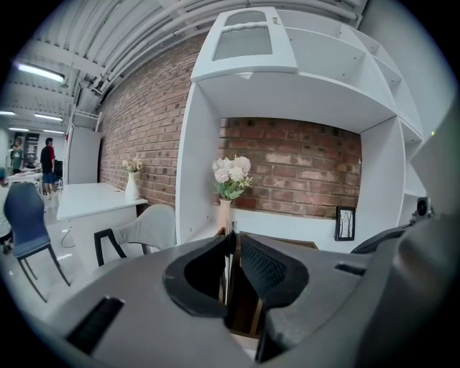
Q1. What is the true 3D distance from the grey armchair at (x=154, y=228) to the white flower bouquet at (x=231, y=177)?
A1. Around 576mm

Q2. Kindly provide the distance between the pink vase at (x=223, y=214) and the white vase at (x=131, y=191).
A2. Around 723mm

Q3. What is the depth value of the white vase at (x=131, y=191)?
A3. Around 621mm

